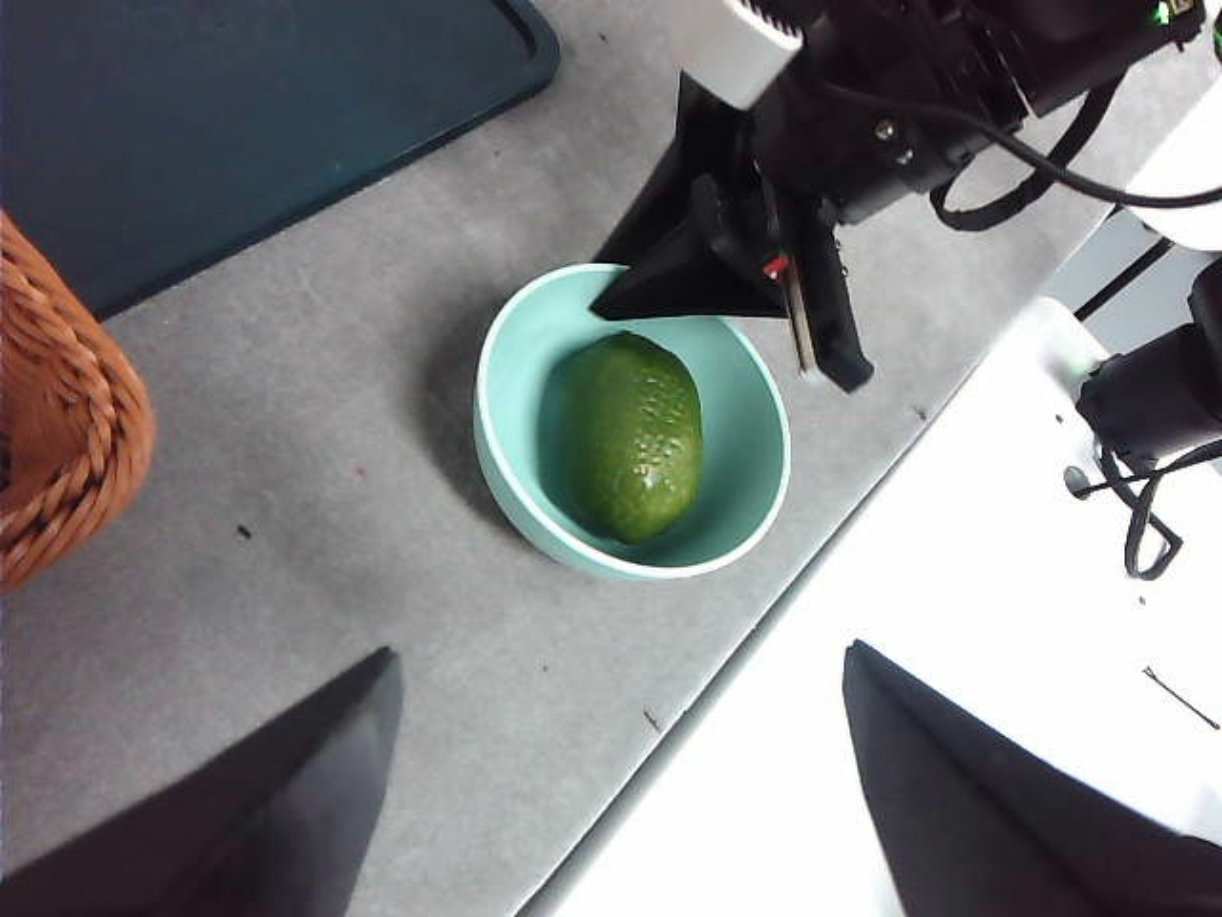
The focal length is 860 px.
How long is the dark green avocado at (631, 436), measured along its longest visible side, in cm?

Around 8.0 centimeters

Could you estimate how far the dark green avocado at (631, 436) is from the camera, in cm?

Around 31.2 centimeters

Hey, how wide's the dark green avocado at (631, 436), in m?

Around 0.051 meters

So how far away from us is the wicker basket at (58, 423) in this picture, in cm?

Around 23.4 centimeters

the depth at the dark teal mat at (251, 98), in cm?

Around 34.2 centimeters

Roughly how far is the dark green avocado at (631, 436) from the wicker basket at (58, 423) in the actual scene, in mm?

Around 173 millimeters

